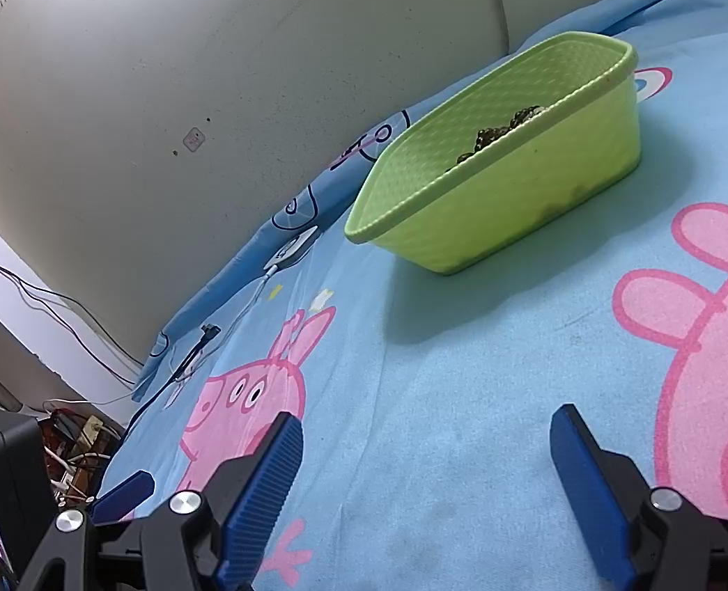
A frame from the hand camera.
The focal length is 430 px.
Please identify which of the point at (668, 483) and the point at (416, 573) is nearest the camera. The point at (668, 483)
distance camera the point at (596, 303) 13.9 cm
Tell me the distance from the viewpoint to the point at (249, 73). 45.6 cm
